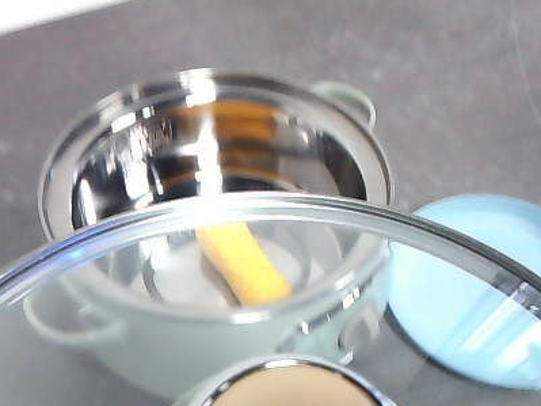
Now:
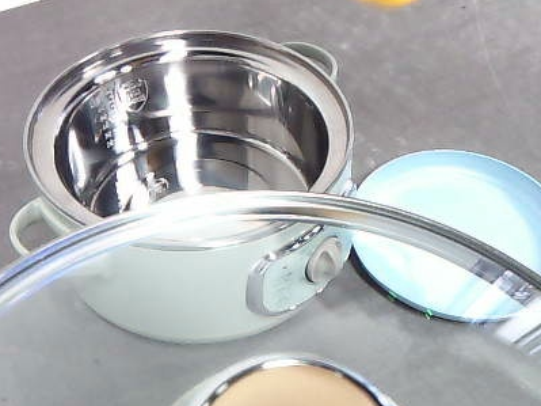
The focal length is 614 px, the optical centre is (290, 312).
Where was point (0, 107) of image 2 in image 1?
[15, 134]
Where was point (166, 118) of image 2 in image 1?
[190, 158]
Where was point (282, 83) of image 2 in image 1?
[316, 128]
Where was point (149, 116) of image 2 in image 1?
[173, 155]
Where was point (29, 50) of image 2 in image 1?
[46, 73]
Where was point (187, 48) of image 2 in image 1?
[215, 87]
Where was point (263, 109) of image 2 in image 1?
[295, 151]
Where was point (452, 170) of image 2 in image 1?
[490, 216]
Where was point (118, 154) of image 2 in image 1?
[135, 198]
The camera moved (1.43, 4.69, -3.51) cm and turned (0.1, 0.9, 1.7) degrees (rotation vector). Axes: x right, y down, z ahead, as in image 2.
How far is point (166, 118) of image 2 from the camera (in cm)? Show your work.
Same point in image 1: (190, 158)
Lens distortion: small
Corrected for the turn = (190, 158) rotated by (-0.1, -0.9, -1.7) degrees = (176, 162)
Shift in y = 162 − 118 = 44 px
Pixels from centre = 162 − 312 = -150 px
Depth = (focal length × move down − pixels from centre × move ahead) ÷ shift = (614 × 4.69 − (-150) × (-3.51)) ÷ 44 = (2879.66 − 526.5) ÷ 44 = 2353.16 ÷ 44 = 53.5 cm
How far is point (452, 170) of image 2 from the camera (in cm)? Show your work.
Same point in image 1: (490, 216)
Lens distortion: small
Corrected for the turn = (490, 216) rotated by (-0.1, -0.9, -1.7) degrees = (476, 212)
Shift in y = 212 − 170 = 42 px
Pixels from centre = 212 − 312 = -100 px
Depth = (focal length × move down − pixels from centre × move ahead) ÷ shift = (614 × 4.69 − (-100) × (-3.51)) ÷ 42 = (2879.66 − 351) ÷ 42 = 2528.66 ÷ 42 = 60.2 cm
